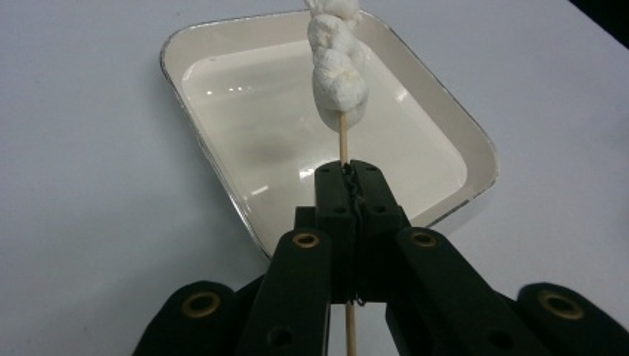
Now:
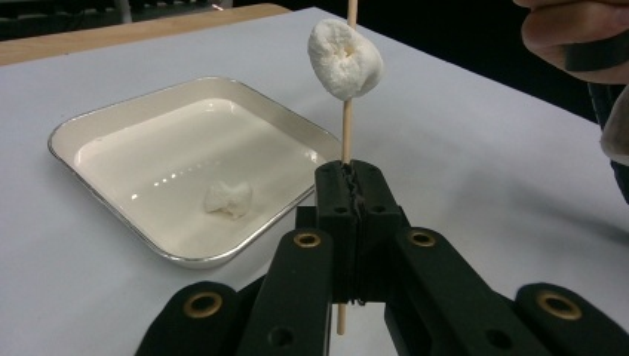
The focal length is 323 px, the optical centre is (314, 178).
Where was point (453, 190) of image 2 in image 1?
[615, 258]
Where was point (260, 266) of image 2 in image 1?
hidden
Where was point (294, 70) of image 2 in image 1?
[447, 22]
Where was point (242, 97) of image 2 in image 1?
[385, 46]
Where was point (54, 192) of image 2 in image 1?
[155, 115]
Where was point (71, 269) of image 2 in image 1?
[158, 225]
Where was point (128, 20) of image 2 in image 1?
out of view
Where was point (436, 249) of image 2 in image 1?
on the gripper
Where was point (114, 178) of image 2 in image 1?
[222, 117]
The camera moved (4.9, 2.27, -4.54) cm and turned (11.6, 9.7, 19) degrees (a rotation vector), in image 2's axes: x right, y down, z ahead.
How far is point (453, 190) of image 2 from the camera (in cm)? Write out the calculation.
Match in image 1: (615, 258)
Lens distortion: small
Without the rotation = (615, 258) rotated by (-11.6, -9.7, -19) degrees = (553, 227)
Disparity in x = 553 - 453 = 100 px
Pixels from centre = 553 - 314 = 239 px
Depth = (focal length * move right - pixels from centre * move ahead) / disparity = (323 * 4.9 - 239 * (-4.54)) / 100 = (1582.7 - (-1085.06)) / 100 = 2667.76 / 100 = 26.7 cm
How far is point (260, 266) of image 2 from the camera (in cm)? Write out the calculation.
Match in image 1: hidden, so can't triangulate
Estimated depth: about 17.9 cm
